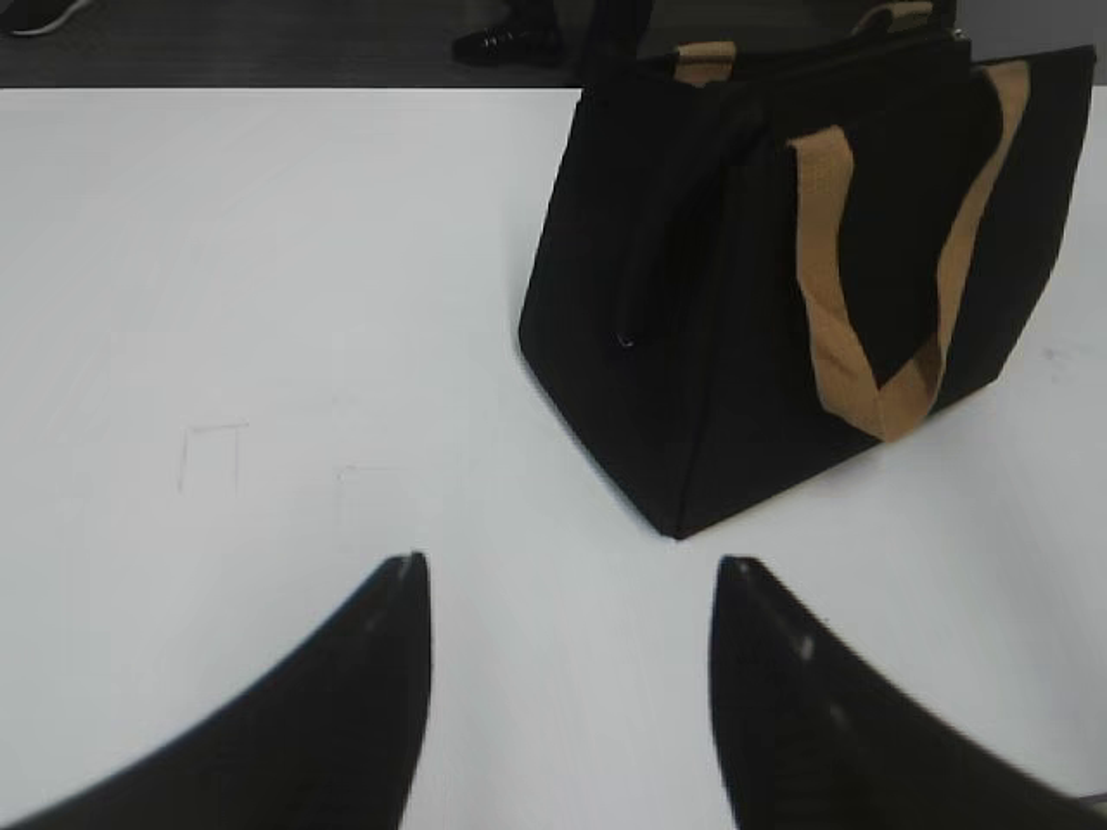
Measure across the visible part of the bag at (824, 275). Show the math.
Physical size ≈ 23.8 cm
Endpoints: (549, 205), (1023, 327)
Size in the image = √((1023 − 549)² + (327 − 205)²) = 489 px
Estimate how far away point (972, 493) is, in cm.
42.1
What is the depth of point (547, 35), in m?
1.787
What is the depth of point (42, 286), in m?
0.482
